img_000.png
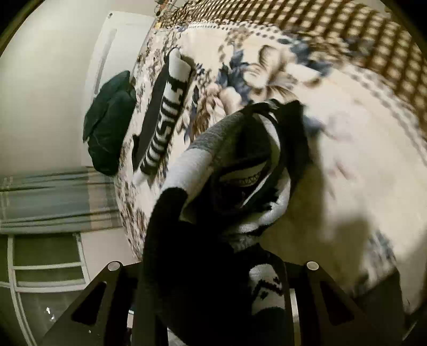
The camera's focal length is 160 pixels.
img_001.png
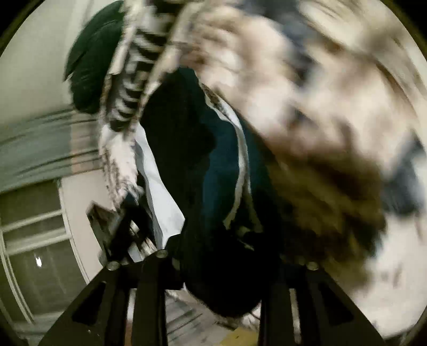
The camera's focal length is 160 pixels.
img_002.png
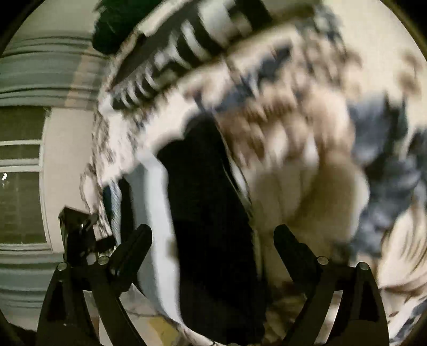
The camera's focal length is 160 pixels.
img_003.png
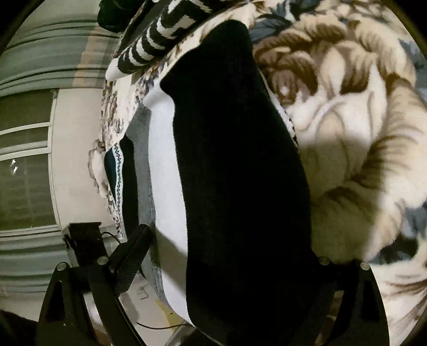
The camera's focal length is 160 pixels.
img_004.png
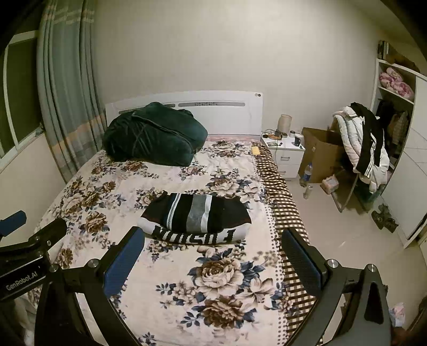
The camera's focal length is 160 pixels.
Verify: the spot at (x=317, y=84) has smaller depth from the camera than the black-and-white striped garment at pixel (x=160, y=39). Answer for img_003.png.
yes

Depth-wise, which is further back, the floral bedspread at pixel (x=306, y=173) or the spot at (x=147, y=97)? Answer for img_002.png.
Between the floral bedspread at pixel (x=306, y=173) and the spot at (x=147, y=97), the more distant from the lens is the spot at (x=147, y=97).

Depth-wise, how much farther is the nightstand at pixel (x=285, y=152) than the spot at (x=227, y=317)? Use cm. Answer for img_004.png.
The nightstand at pixel (x=285, y=152) is farther from the camera than the spot at (x=227, y=317) by 145.8 cm.

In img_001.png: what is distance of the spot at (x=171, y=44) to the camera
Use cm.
The estimated depth of the spot at (x=171, y=44) from the camera is 20.5 cm.

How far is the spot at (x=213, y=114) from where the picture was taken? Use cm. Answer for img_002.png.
The spot at (x=213, y=114) appears at a camera distance of 17.8 cm.

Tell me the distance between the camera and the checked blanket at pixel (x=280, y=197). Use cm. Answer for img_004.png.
Relative to the camera, the checked blanket at pixel (x=280, y=197) sits at a depth of 128.3 cm.

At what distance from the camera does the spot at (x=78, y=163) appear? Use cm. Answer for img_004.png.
The scene depth at the spot at (x=78, y=163) is 141.8 cm.

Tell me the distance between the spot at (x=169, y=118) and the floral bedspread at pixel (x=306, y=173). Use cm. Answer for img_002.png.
distance from the spot at (x=169, y=118) to the floral bedspread at pixel (x=306, y=173) is roughly 21.0 cm

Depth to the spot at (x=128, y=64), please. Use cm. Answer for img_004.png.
In camera coordinates, the spot at (x=128, y=64) has a depth of 145.0 cm.

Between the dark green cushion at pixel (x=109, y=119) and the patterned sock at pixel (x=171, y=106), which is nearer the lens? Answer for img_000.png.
Between the patterned sock at pixel (x=171, y=106) and the dark green cushion at pixel (x=109, y=119), the one closer to the camera is the patterned sock.

